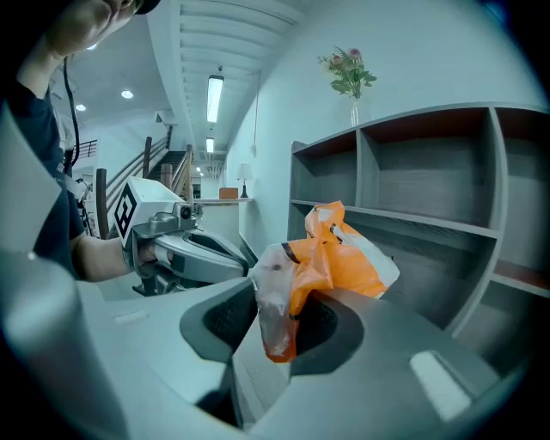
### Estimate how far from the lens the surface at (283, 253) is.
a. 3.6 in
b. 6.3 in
a

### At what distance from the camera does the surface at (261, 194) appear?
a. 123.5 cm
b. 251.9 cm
a

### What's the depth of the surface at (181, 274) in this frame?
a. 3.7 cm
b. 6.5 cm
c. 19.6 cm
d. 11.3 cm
d

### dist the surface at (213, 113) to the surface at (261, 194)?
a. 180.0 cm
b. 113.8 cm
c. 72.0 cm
a

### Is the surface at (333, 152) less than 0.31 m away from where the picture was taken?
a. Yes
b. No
b

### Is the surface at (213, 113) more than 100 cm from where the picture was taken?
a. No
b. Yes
b

